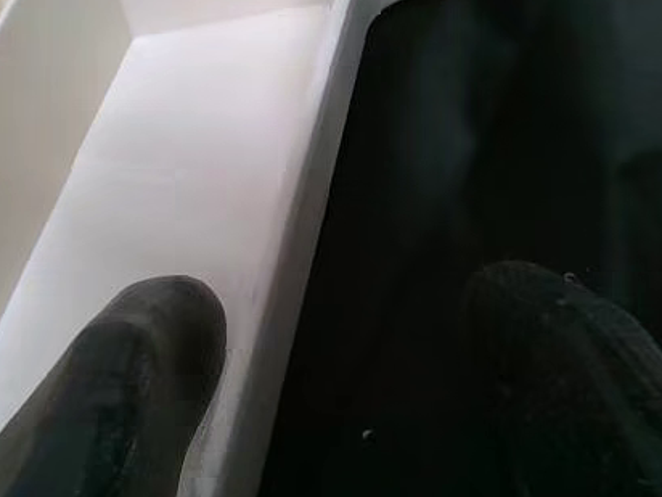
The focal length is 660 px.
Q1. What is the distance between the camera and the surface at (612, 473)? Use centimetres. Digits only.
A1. 6.4

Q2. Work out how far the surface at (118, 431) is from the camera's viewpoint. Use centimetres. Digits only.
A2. 6.0

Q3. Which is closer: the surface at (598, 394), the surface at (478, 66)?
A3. surface at (598, 394)

